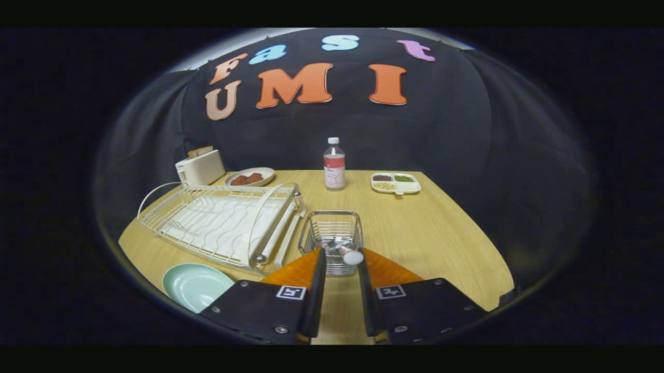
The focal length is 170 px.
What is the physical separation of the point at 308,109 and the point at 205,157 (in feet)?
1.631

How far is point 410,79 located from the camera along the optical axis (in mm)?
501

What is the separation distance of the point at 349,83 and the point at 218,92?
691 millimetres

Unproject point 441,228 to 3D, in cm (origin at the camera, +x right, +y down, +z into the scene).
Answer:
(24.1, 9.3, 33.3)

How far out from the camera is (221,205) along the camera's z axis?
1.414 feet

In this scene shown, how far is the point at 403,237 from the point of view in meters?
0.327

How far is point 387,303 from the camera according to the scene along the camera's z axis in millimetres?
62

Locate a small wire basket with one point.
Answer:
(332,228)

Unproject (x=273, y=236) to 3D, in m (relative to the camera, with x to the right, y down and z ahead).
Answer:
(-0.131, 0.101, 0.320)

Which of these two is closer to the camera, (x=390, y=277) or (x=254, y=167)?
(x=390, y=277)

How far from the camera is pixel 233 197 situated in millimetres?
478

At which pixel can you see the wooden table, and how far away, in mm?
[441,233], 319 mm

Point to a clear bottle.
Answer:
[334,163]

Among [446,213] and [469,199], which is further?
[469,199]

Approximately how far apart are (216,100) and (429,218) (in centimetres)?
110.7

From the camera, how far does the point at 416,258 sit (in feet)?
0.889

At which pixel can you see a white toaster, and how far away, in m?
(199, 167), 0.514 m

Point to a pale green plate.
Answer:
(194, 284)

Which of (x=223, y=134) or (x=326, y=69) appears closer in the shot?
(x=326, y=69)

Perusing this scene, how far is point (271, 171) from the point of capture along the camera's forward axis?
2.127 feet

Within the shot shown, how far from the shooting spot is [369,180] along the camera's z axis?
56.8cm

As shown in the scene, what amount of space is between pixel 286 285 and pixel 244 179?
0.621 metres

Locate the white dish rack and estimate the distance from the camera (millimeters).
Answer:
(223, 223), 355 millimeters
